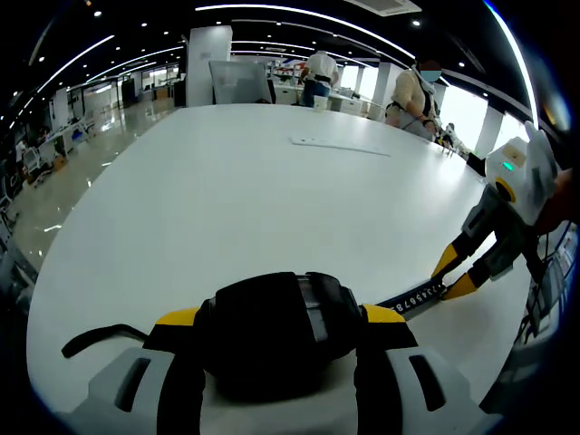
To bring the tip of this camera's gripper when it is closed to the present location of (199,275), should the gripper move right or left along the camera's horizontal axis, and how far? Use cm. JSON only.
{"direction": "left", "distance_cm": 8.4}

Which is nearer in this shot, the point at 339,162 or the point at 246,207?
the point at 246,207

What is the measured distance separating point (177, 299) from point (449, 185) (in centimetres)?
74.2

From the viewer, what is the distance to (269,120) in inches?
23.77

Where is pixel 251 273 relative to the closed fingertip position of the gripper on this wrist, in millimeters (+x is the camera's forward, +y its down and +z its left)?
(58, -11, 36)

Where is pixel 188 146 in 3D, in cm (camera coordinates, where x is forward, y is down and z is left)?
(37.4, -17.6, 22.7)

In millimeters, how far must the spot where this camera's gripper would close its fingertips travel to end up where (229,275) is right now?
78

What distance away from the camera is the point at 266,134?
1.547 ft

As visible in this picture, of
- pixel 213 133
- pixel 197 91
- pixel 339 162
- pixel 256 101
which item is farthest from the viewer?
pixel 197 91

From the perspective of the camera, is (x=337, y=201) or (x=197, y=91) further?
(x=197, y=91)

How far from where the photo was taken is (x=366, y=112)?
4.113 metres

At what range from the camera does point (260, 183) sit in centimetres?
28.6

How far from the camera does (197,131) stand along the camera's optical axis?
17.99 inches

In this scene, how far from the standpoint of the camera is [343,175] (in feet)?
1.137

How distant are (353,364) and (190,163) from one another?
37.8cm

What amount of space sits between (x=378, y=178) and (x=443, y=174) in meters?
0.444

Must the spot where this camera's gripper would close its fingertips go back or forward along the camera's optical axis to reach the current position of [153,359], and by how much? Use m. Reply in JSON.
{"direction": "back", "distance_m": 0.069}

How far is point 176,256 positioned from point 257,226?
0.322ft

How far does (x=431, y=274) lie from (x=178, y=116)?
935 millimetres

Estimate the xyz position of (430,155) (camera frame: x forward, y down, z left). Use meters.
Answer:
(0.702, -0.330, -0.700)

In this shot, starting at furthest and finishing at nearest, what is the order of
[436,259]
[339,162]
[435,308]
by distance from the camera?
[339,162]
[436,259]
[435,308]

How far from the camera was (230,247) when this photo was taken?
191 mm

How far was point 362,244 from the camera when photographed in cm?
22.0

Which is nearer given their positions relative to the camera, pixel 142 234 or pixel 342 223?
pixel 142 234

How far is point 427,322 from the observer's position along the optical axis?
14.4cm

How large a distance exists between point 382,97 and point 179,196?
6002 mm

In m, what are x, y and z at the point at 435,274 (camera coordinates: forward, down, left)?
(0.171, 0.061, -0.176)
